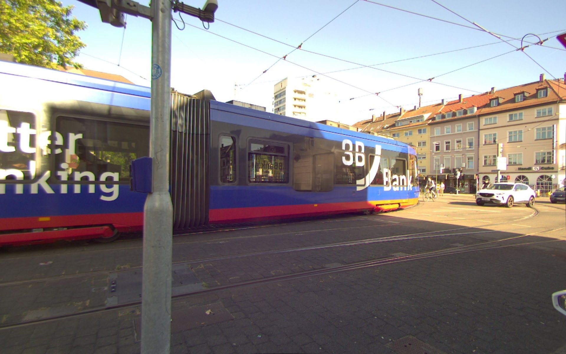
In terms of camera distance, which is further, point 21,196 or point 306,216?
point 306,216

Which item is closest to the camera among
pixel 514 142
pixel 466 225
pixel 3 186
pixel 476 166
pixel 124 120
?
pixel 3 186

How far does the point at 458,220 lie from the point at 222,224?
26.8ft

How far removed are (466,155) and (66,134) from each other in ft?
214

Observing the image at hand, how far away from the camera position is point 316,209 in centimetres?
974

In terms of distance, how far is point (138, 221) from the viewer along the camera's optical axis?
6166 mm

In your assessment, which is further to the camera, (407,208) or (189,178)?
(407,208)

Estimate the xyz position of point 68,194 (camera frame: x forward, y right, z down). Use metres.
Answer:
(5.49, -4.10, 0.28)

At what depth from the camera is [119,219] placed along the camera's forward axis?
597 cm

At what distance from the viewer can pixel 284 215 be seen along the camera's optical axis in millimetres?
8821

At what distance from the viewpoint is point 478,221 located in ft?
33.5

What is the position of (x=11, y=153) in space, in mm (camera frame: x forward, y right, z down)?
(5132, -4829, -427)

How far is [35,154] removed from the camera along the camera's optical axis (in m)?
5.31

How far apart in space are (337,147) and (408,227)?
142 inches

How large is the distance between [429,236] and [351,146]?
4785 mm

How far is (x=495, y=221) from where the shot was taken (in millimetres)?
10114

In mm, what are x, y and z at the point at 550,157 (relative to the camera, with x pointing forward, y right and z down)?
(45480, 41587, -3238)

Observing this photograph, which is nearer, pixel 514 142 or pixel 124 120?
pixel 124 120

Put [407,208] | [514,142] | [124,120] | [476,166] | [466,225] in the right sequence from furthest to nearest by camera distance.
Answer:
[476,166] → [514,142] → [407,208] → [466,225] → [124,120]

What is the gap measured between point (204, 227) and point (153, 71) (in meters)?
6.97

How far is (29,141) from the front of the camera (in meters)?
5.11

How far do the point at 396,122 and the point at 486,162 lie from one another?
75.7 feet

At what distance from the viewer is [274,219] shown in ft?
31.7
